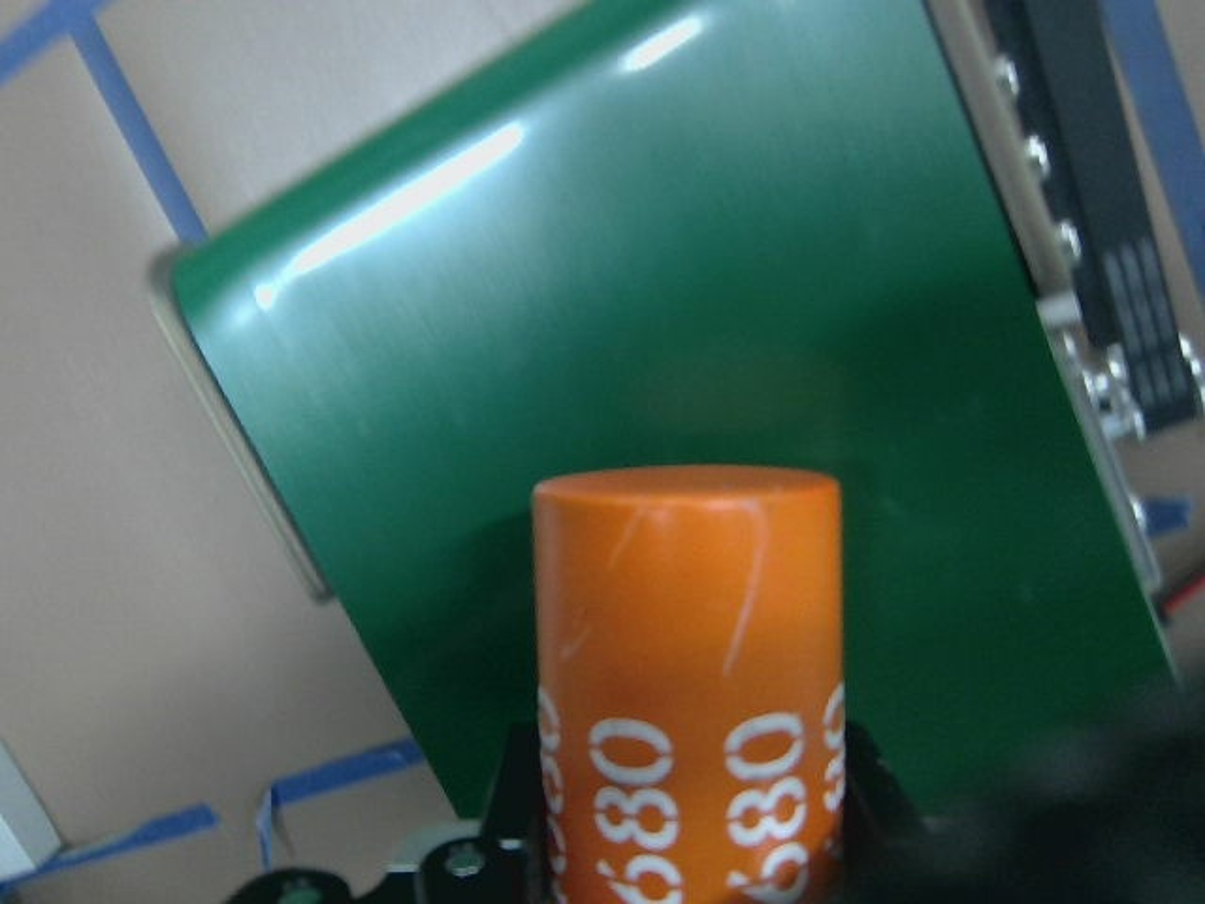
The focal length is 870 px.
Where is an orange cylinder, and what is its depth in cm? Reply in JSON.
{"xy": [691, 692], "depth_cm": 11.2}
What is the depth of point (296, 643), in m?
0.290
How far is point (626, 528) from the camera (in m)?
0.111
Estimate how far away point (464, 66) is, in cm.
22.5
